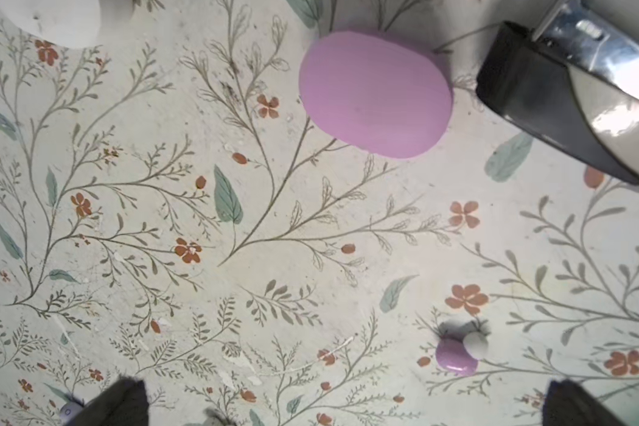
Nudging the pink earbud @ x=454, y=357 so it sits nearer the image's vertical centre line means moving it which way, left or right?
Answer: Left
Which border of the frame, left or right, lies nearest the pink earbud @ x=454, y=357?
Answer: Right
